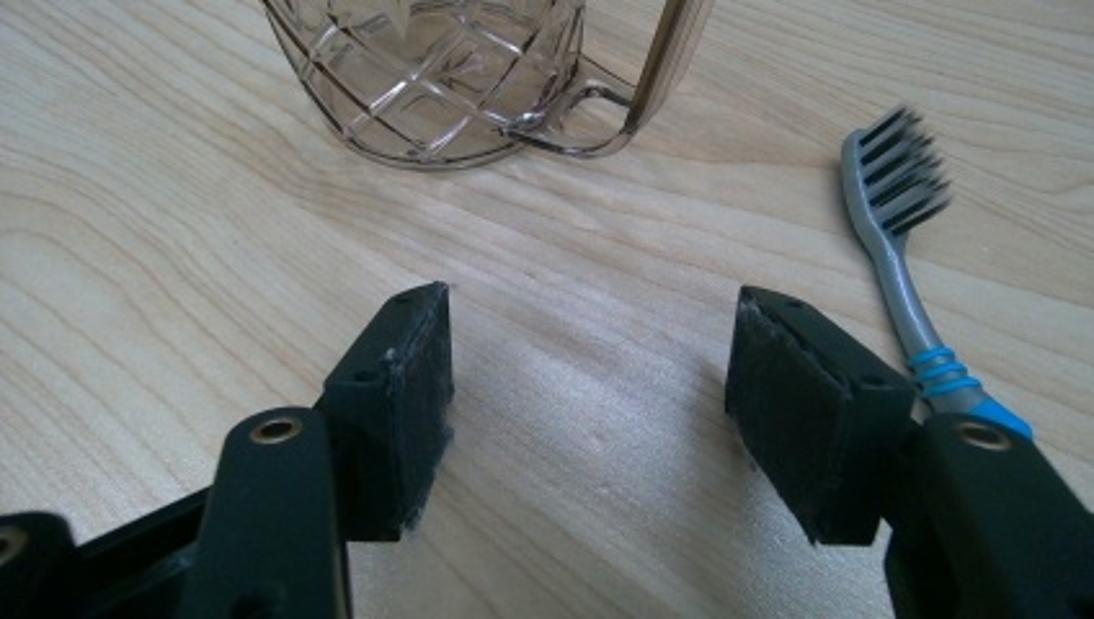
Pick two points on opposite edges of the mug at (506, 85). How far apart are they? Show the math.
Physical span ≈ 8.0 cm
Edges: (303, 85), (672, 85)
Apparent span = 672 − 303 = 369 px
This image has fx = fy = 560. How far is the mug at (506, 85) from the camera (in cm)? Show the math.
Distance from the camera = focal length × physical span / apparent span = 560 × 8.0 / 369 = 12.1 cm
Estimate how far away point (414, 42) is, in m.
0.105
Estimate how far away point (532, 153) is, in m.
0.139
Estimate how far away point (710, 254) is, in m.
0.124
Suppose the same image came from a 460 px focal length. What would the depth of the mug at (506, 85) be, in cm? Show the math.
Distance from the camera = focal length × physical span / apparent span = 460 × 8.0 / 369 = 10.0 cm
